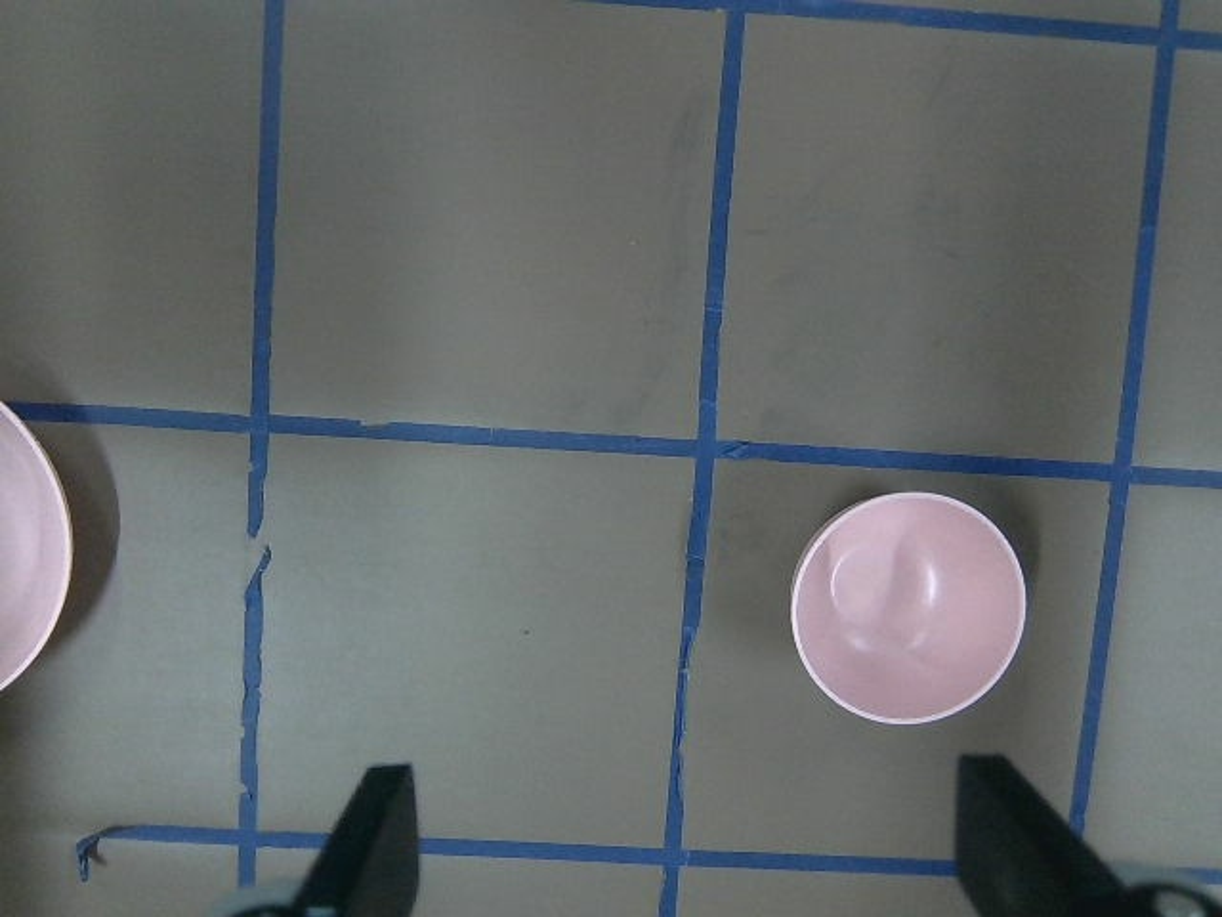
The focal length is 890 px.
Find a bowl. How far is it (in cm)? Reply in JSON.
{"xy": [909, 593], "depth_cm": 50.0}
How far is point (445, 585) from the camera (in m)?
0.494
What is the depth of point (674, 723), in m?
0.507
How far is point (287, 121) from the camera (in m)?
0.467
